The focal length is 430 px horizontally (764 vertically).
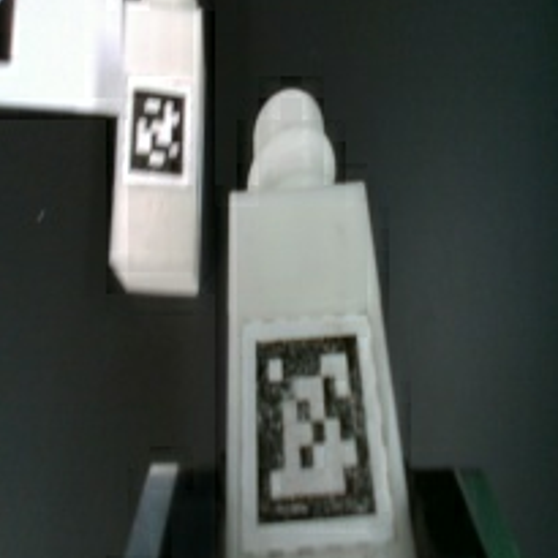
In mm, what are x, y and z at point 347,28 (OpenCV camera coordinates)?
(35, -72, 217)

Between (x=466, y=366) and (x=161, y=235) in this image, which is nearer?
(x=161, y=235)

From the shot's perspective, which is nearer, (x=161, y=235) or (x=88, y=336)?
(x=161, y=235)

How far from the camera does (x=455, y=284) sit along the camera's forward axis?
0.687ft

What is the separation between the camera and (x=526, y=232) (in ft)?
0.714

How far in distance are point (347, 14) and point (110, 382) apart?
0.150m

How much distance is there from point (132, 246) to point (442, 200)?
0.147 metres

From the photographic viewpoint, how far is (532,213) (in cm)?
21.9

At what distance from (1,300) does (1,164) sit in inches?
1.32

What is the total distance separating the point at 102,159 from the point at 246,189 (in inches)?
2.53

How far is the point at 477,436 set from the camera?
202 millimetres

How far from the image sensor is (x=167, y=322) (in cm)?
18.8

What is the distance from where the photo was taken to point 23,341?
0.180 meters

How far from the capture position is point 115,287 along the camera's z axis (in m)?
0.187

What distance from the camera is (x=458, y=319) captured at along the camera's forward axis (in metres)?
0.207

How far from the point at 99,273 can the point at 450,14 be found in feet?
0.620

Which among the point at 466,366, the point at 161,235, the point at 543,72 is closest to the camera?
the point at 161,235

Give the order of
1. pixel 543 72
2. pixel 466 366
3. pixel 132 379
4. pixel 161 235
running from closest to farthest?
1. pixel 161 235
2. pixel 132 379
3. pixel 466 366
4. pixel 543 72

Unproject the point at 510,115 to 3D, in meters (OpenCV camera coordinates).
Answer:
(0.121, -0.048, 0.224)

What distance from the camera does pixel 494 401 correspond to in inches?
8.08

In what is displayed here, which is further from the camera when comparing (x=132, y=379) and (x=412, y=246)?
(x=412, y=246)

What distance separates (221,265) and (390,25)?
4.41 inches

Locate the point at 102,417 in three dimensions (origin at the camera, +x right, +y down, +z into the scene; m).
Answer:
(-0.073, 0.032, 0.180)
